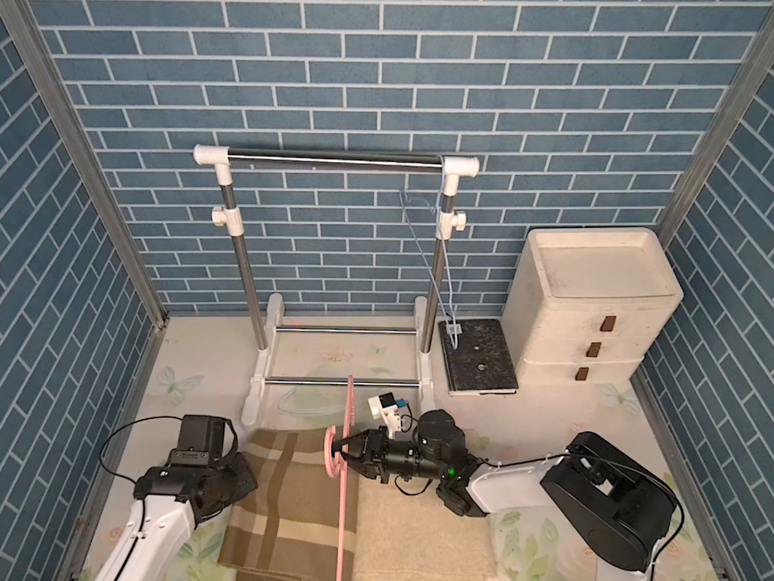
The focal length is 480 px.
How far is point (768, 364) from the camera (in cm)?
80.7
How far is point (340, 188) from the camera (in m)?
1.00
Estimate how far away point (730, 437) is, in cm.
88.8
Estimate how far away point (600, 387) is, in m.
1.10
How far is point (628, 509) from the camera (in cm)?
50.7
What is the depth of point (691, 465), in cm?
101.3
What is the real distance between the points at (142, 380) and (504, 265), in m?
0.91
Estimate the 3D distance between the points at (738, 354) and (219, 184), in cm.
95.4
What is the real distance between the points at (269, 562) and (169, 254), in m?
0.73
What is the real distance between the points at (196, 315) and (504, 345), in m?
0.79
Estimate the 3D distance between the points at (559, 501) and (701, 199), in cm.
79.5
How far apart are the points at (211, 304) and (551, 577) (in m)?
0.98
